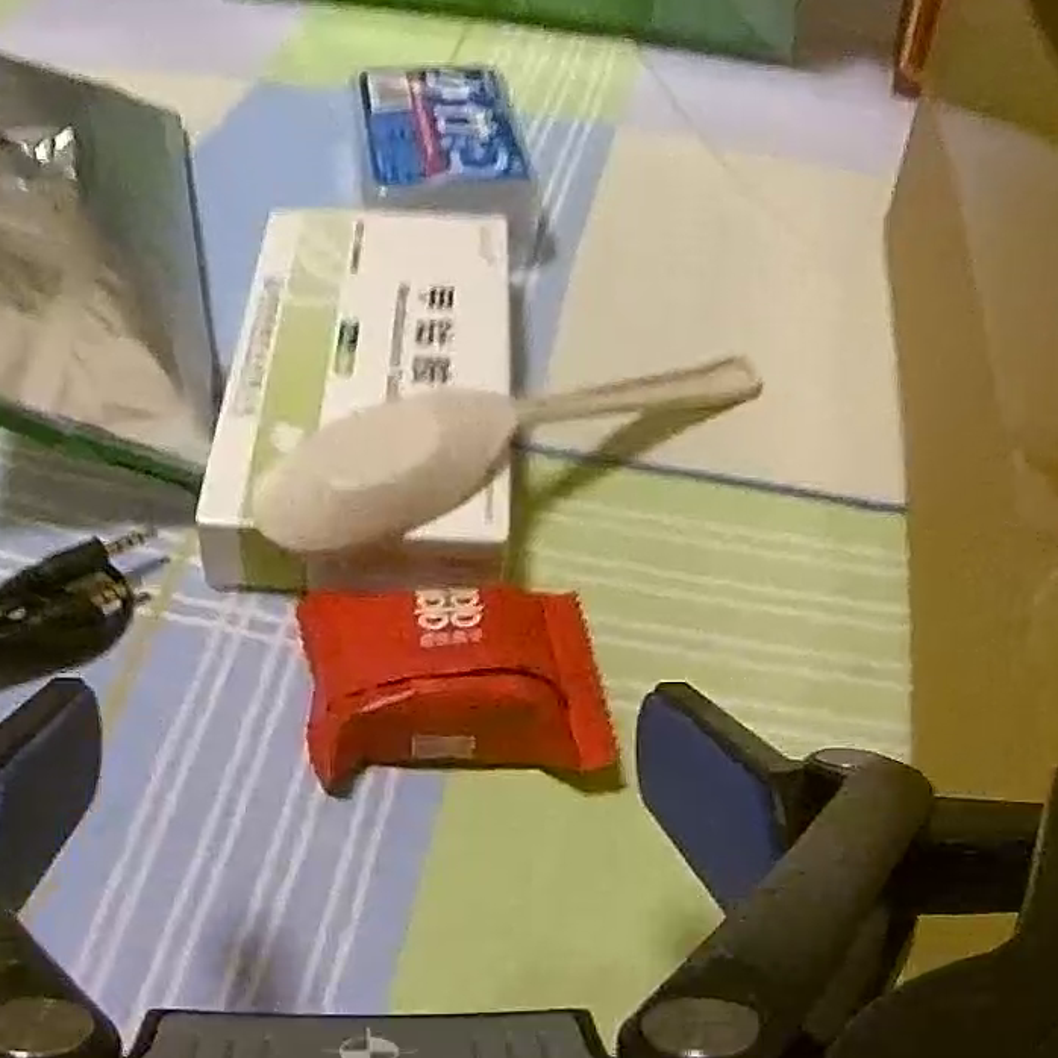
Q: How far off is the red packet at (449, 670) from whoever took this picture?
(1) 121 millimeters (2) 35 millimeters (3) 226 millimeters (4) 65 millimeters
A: (3)
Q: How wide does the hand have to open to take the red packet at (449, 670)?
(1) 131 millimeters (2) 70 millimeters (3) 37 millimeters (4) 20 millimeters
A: (3)
